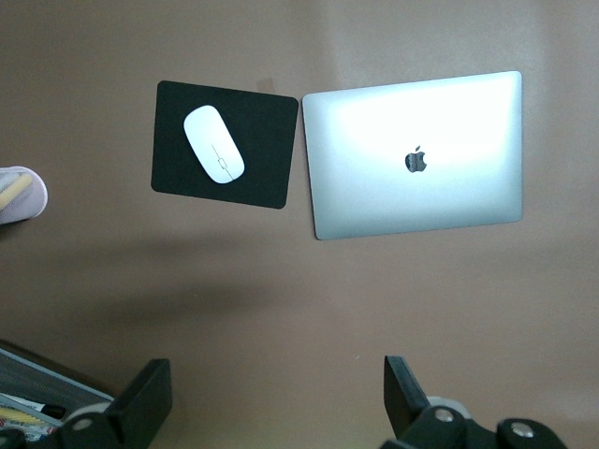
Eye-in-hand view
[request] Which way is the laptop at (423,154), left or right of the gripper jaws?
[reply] right
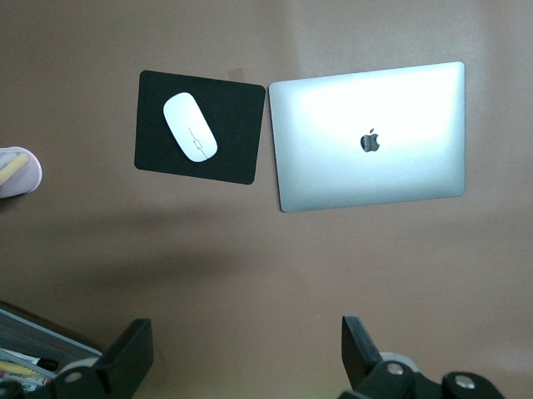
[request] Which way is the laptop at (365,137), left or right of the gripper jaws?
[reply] right
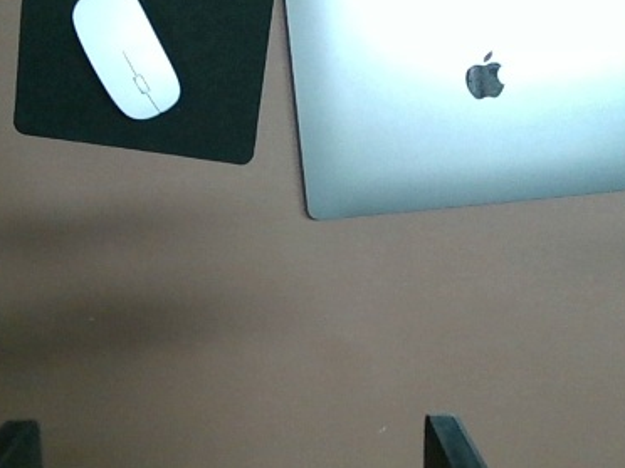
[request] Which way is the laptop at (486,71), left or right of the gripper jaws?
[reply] right
